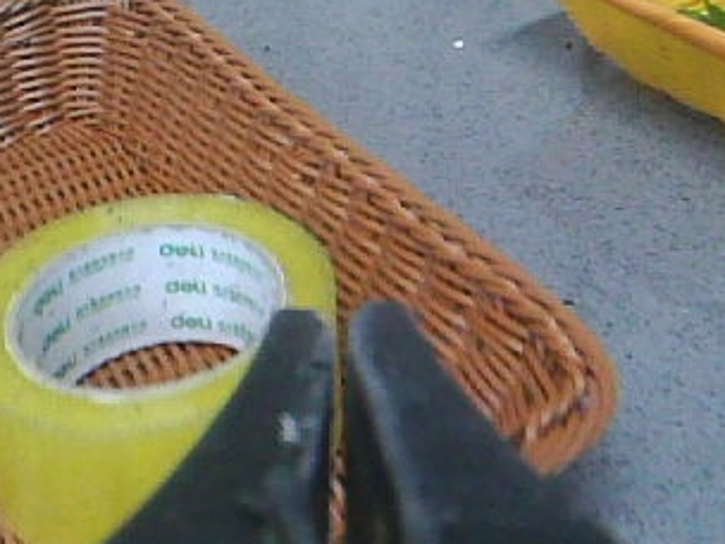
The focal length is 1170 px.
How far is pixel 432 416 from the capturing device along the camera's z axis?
89 millimetres

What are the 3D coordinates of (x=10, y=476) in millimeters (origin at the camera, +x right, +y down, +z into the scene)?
(-93, 53, 320)

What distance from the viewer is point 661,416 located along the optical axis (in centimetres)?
39.3

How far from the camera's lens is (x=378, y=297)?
1.254 feet

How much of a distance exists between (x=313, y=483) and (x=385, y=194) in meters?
0.300

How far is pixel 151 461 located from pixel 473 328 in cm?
10.3

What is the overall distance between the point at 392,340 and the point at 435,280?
0.853 feet

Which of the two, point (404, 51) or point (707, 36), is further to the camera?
point (404, 51)

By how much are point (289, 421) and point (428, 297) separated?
0.917 feet

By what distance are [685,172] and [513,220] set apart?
81 mm

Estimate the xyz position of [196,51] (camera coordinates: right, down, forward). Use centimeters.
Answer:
(-6.6, -8.8, 46.1)

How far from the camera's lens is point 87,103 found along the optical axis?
1.708 feet

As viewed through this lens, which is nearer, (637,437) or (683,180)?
(637,437)

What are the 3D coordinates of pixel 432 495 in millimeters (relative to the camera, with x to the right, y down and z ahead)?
(4, 14, 78)

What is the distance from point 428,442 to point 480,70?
512 mm

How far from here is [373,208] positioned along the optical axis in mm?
383

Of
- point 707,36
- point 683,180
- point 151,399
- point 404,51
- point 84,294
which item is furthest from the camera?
point 404,51

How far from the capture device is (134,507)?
0.311 m

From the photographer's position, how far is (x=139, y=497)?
31.0 cm

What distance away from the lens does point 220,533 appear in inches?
2.86

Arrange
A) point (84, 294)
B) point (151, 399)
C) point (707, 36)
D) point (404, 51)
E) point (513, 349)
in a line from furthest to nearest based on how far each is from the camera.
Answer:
point (404, 51) > point (707, 36) > point (84, 294) > point (513, 349) > point (151, 399)

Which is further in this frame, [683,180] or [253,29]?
[253,29]

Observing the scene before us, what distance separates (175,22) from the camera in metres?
0.478
